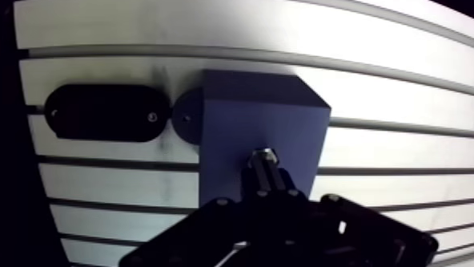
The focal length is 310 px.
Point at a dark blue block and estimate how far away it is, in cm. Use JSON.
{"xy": [266, 111], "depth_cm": 16.9}
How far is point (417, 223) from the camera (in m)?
0.315
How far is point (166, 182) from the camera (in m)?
0.273
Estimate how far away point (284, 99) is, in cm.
17.6
